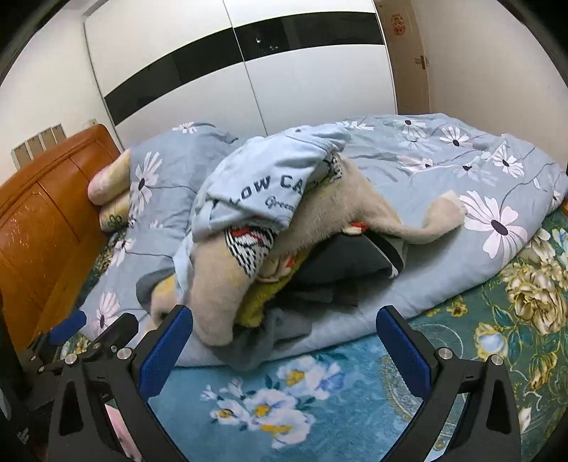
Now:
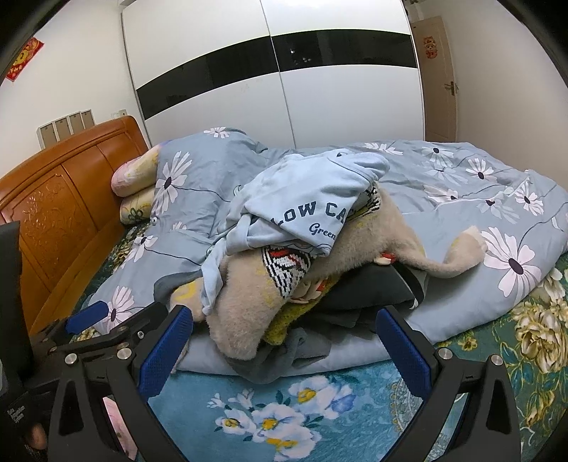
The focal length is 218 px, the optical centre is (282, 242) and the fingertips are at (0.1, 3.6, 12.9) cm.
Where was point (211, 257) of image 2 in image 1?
[182, 247]
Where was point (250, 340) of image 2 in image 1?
[220, 323]
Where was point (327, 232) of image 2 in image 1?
[283, 204]
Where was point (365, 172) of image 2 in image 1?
[321, 142]
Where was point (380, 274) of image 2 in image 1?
[352, 244]
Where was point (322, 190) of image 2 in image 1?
[275, 164]
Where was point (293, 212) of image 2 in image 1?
[249, 189]
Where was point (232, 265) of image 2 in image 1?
[198, 251]
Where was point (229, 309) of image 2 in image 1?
[195, 293]
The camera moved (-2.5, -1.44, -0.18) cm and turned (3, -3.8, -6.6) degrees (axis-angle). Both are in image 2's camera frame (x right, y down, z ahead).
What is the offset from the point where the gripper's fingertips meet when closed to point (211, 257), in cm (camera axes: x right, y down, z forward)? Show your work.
Match in image 1: (182, 247)
Lens distortion: too large to triangulate
Estimated depth: about 30.9 cm
Right of the camera: about -10.5 cm
Down from the camera: about 2.1 cm
From the fingertips = (right, down, depth) - fingertips = (-10.5, 2.1, 30.9) - (0.1, 3.6, 12.9) = (-10.6, -1.5, 18.0) cm
Would the fingertips close on that exact spot? no
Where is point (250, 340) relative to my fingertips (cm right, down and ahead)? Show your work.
Match in image 1: (220, 323)
Lens distortion: too large to triangulate
Estimated depth: about 20.9 cm
Right of the camera: about -3.4 cm
Down from the camera: about 10.1 cm
From the fingertips = (right, down, depth) - fingertips = (-3.4, 10.1, 20.9) - (0.1, 3.6, 12.9) = (-3.5, 6.5, 8.0) cm
Would the fingertips close on that exact spot? no
